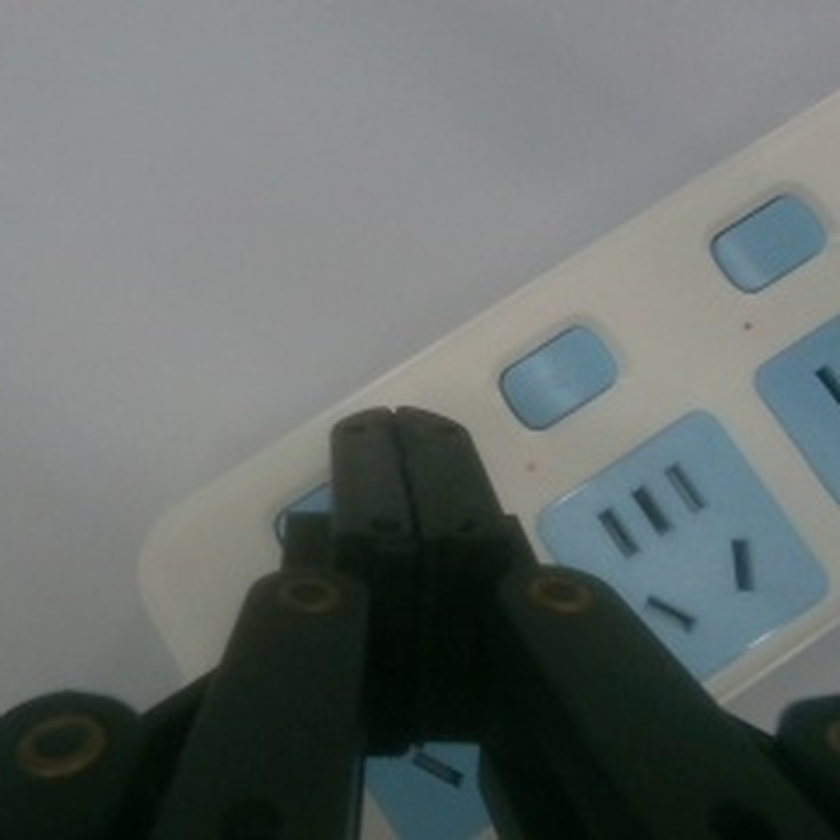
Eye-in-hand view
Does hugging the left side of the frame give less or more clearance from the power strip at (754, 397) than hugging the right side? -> More
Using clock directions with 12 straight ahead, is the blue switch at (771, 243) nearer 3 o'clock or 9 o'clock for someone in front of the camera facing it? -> 9 o'clock
